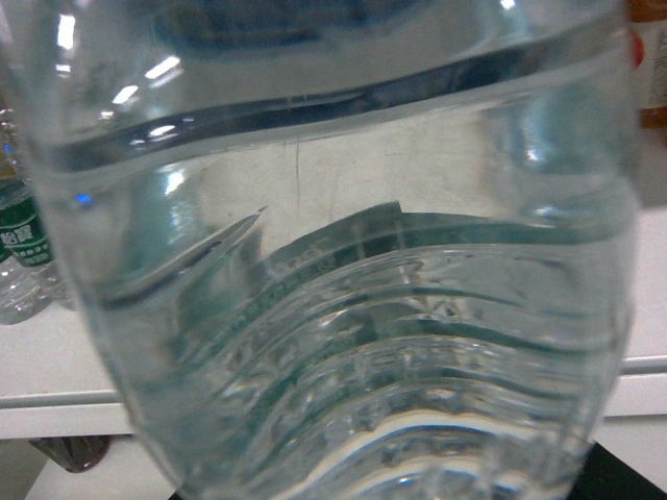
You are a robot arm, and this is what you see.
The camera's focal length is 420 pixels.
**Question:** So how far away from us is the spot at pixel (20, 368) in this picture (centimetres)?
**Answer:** 35.3 centimeters, roughly.

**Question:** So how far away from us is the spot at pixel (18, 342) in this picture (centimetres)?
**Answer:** 37.8 centimeters, roughly.

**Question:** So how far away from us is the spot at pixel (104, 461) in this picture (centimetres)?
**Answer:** 60.3 centimeters, roughly.

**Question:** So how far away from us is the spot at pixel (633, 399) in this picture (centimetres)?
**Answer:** 24.3 centimeters, roughly.

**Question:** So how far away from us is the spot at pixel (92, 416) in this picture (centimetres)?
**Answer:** 30.9 centimeters, roughly.

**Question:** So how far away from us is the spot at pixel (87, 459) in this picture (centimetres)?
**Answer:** 57.3 centimeters, roughly.

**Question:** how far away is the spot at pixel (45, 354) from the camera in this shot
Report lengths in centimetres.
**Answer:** Somewhere near 36.0 centimeters.

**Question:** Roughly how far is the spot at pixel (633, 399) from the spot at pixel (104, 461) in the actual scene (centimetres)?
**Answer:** Estimated: 66.5 centimeters.

